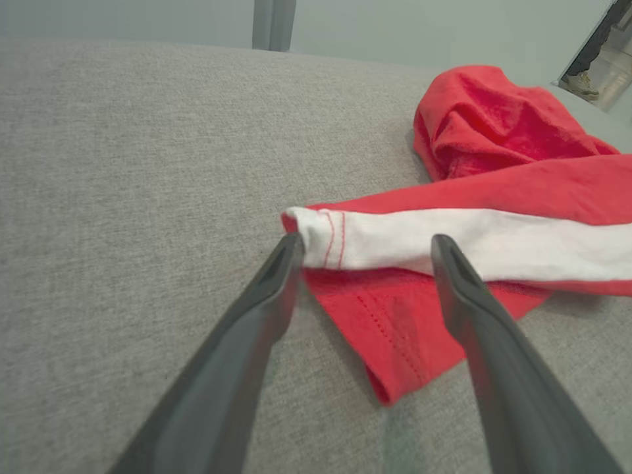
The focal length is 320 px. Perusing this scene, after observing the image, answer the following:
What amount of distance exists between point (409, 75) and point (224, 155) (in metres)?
0.249

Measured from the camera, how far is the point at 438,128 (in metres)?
0.173

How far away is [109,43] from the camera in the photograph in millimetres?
242

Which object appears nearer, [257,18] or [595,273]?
[595,273]

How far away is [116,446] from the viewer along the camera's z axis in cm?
9.3

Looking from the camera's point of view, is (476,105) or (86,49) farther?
(86,49)

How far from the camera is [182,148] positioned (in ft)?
0.558

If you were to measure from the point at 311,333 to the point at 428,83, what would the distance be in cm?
30.1

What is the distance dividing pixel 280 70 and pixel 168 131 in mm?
128

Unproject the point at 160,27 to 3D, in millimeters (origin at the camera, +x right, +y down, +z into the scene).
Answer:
(-233, -315, 494)

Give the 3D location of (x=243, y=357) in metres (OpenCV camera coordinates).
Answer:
(-0.014, 0.025, 0.068)

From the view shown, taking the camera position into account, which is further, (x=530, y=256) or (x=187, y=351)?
(x=530, y=256)

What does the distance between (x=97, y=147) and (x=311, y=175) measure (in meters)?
0.101

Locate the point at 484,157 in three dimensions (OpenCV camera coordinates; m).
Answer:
(0.089, -0.042, 0.159)

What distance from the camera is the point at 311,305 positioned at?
12.8 cm

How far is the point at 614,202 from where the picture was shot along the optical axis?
0.517 feet

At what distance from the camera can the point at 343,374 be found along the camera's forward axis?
115 mm

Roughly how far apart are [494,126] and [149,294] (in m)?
0.198

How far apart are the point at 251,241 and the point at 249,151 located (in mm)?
62

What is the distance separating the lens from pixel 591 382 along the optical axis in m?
0.131

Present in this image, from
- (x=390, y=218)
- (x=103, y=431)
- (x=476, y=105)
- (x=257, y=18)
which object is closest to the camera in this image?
(x=103, y=431)

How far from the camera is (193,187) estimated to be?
0.155 metres

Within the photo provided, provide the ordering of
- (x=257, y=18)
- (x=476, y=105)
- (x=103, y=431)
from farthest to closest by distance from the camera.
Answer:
1. (x=257, y=18)
2. (x=476, y=105)
3. (x=103, y=431)
